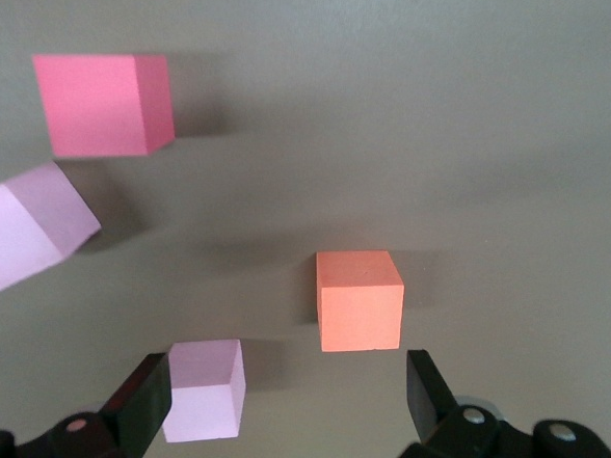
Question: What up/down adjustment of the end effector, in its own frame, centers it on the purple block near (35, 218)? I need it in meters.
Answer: 0.042 meters up.

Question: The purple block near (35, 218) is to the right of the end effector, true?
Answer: No.

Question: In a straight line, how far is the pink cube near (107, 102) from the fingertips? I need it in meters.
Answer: 0.186 meters.

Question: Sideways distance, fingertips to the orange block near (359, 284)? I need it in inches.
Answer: 1.7 inches right.

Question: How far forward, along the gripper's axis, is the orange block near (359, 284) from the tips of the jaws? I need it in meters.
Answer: 0.139 meters.

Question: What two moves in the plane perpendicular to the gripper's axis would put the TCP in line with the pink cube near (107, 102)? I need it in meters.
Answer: 0.114 meters left / 0.115 meters up.

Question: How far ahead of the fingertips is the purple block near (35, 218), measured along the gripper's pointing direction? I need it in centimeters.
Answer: 11.3 centimeters.

